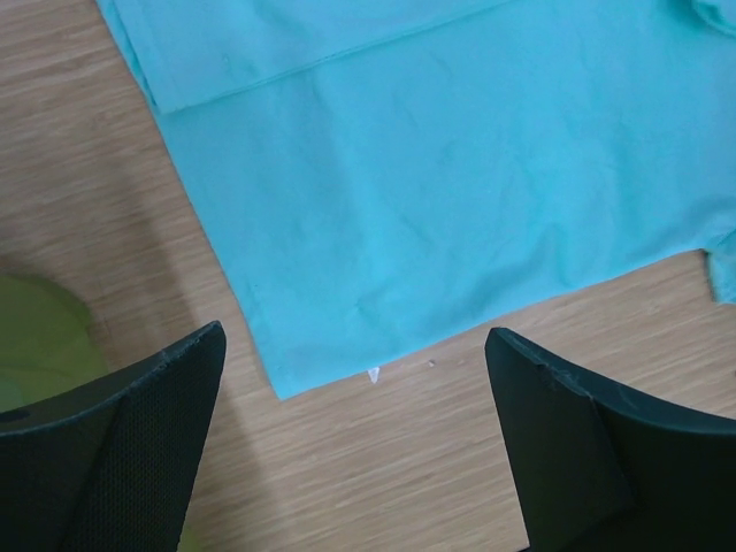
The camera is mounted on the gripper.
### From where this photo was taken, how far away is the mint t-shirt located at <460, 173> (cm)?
around 32.6 cm

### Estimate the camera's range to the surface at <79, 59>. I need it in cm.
around 27.4 cm

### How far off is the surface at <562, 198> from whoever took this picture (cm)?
around 34.2 cm

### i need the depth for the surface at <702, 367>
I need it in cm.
around 40.0 cm

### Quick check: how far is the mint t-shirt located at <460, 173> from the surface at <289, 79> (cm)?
around 13.4 cm

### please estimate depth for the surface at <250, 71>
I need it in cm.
around 28.9 cm

